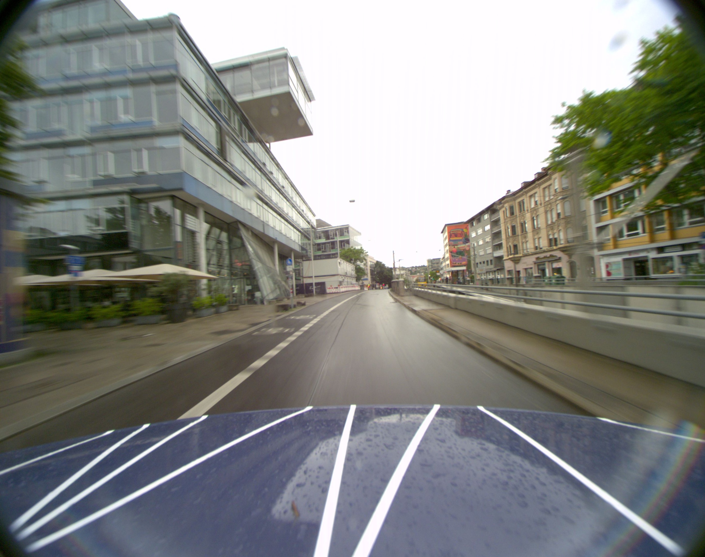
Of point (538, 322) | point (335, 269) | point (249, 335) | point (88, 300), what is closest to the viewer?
point (538, 322)

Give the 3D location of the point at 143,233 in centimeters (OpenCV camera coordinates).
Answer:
(-1413, -318, 1661)

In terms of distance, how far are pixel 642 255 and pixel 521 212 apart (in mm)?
21671

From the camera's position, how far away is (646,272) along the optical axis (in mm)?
26834

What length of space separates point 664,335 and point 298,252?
4088 centimetres

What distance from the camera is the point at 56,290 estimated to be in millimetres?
17190

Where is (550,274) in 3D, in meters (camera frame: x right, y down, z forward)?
(30.83, -1.06, 38.78)

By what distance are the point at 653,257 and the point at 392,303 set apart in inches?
1122

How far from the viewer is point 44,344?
882 cm

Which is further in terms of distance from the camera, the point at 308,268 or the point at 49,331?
the point at 308,268

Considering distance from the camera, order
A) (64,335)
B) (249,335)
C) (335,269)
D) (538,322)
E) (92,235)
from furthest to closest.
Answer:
(335,269)
(92,235)
(64,335)
(249,335)
(538,322)

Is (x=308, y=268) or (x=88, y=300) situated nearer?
(x=88, y=300)

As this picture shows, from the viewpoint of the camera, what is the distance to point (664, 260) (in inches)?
961

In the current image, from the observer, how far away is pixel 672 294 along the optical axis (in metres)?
9.85

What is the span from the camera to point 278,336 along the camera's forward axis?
26.0ft

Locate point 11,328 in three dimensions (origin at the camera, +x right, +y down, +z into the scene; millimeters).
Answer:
(-7698, 1067, 5566)

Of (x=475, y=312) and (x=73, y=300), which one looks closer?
(x=475, y=312)

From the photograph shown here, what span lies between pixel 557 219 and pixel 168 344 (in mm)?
45599

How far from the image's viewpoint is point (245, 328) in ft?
31.4

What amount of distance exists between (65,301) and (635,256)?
176 ft

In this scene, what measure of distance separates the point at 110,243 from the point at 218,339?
14.4 metres

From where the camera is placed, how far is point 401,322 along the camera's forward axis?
9.53 metres

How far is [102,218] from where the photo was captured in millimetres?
17701
